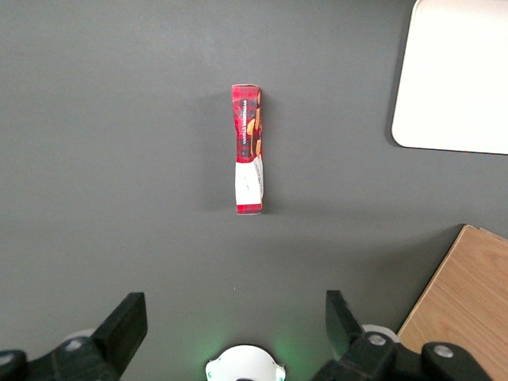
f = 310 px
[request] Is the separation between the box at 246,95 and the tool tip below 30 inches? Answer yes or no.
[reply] yes
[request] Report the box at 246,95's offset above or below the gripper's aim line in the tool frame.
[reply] up 5.9 inches
